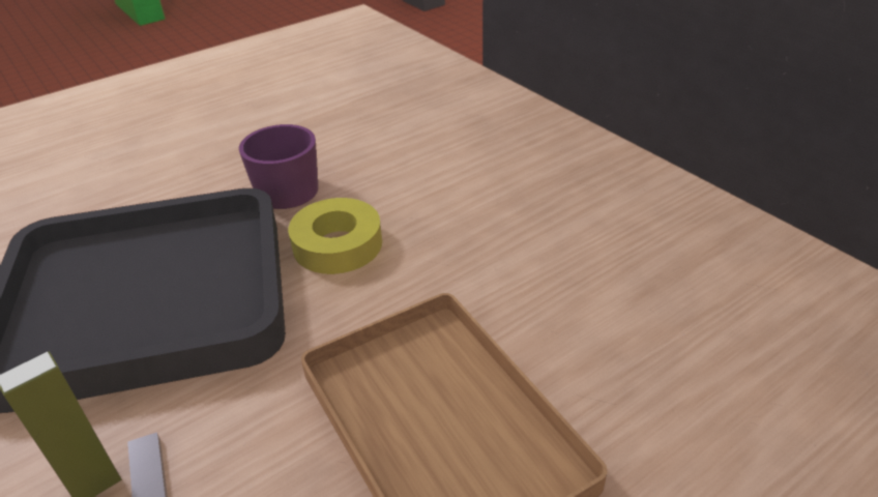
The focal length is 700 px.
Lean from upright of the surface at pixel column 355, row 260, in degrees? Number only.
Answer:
0
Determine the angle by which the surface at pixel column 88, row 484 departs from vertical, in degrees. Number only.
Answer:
0
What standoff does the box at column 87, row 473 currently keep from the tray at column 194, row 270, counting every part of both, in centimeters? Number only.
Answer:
5.1
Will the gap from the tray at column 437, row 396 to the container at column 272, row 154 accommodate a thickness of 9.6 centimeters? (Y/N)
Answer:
Y
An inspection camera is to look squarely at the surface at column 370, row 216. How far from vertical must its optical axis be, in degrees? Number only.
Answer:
0
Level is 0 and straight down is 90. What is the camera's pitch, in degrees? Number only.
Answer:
39
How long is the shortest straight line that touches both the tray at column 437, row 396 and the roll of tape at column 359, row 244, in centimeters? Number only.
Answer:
6.7
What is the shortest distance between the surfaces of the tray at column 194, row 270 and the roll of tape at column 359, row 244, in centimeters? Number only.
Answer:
1.0
